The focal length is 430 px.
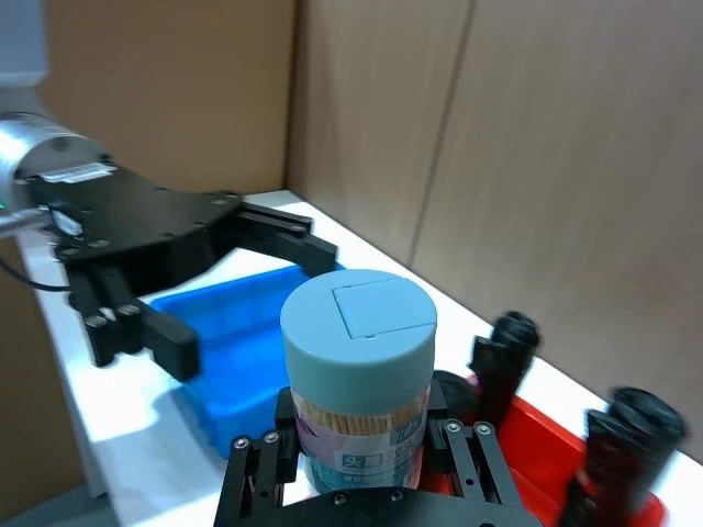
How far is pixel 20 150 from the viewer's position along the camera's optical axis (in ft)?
0.69

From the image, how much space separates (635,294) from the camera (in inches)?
18.59

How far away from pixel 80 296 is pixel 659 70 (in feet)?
1.68

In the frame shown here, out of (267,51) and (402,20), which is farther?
(267,51)

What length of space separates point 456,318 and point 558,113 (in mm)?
300

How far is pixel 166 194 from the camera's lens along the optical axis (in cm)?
21.0

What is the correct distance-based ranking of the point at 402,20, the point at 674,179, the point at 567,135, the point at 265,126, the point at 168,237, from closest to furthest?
the point at 168,237
the point at 674,179
the point at 567,135
the point at 402,20
the point at 265,126

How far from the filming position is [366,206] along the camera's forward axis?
2.552ft

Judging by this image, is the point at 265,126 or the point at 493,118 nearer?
the point at 493,118

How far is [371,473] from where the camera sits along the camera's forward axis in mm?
134

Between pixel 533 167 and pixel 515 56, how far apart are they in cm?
13.4

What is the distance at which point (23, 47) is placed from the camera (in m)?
0.21

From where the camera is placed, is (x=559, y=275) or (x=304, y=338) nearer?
(x=304, y=338)

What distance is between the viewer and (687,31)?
1.286ft

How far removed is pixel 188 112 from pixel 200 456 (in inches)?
23.22

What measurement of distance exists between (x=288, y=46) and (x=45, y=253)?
0.54m

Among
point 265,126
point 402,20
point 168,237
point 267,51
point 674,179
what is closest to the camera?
point 168,237

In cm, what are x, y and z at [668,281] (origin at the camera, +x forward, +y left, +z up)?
(44.5, -33.2, -1.8)

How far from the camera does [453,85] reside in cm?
58.7

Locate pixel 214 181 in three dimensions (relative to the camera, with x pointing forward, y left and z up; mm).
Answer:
(845, 263, 161)

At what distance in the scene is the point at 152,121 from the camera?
72.1cm

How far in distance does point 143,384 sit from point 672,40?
0.61 m

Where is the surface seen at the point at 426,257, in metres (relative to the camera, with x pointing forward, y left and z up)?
(0.696, -0.124, 0.011)
